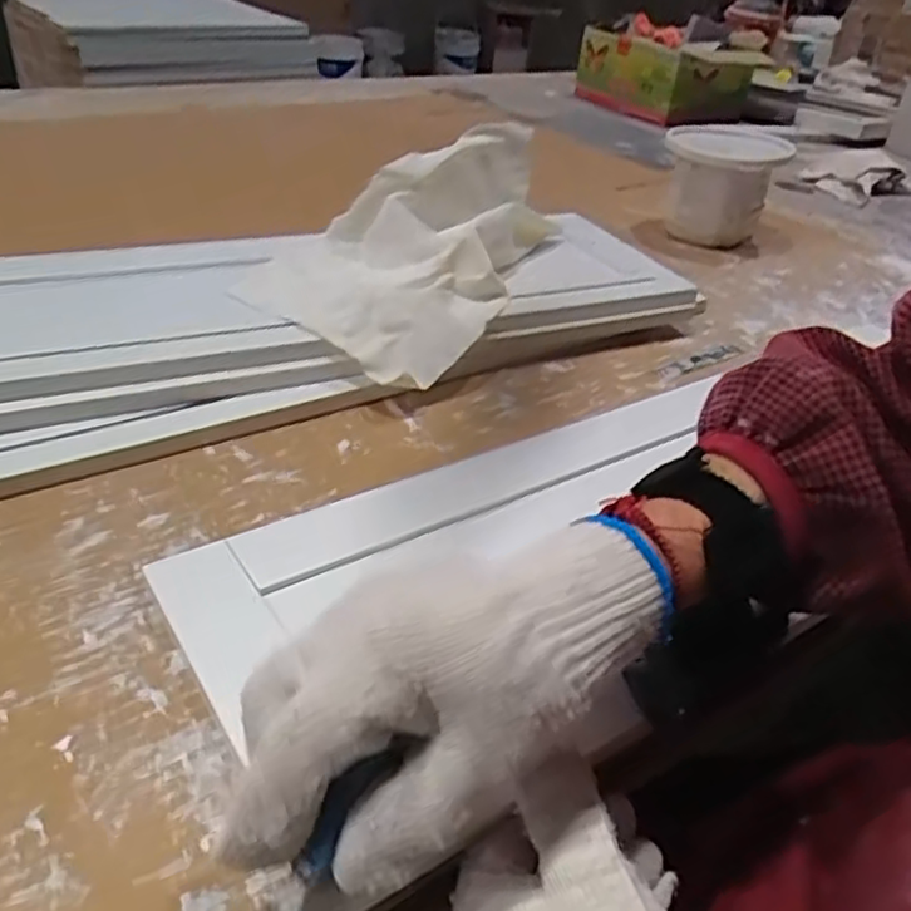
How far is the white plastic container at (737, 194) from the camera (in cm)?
80.3
